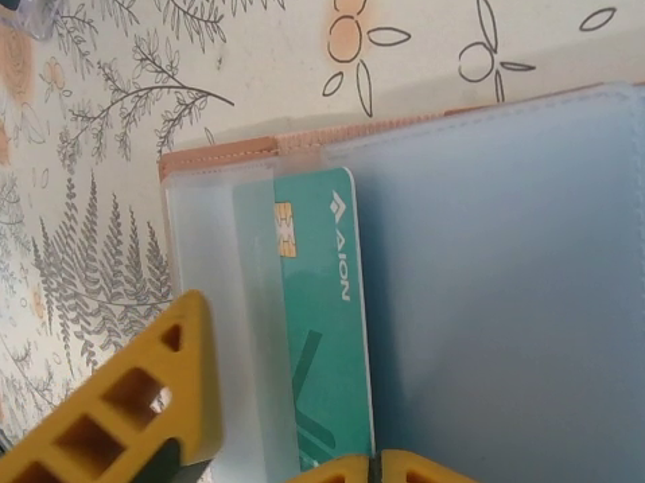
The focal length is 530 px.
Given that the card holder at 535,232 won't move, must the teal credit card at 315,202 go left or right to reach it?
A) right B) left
A)
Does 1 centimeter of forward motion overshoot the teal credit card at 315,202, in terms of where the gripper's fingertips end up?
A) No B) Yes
A)
